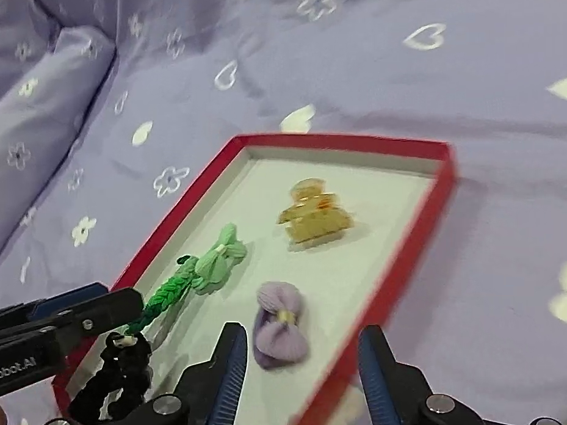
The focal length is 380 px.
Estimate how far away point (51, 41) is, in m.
0.65
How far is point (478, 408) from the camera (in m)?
0.14
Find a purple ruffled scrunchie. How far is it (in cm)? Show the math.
Location: (278, 339)
Endpoints: (272, 281), (282, 364)
Apparent size = sqrt((282 - 272)^2 + (364 - 281)^2) = 84 px
Physical size: about 4.8 cm
Depth = focal length * physical size / apparent size = 380 * 4.8 / 84 = 21.7 cm
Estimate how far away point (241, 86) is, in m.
0.40
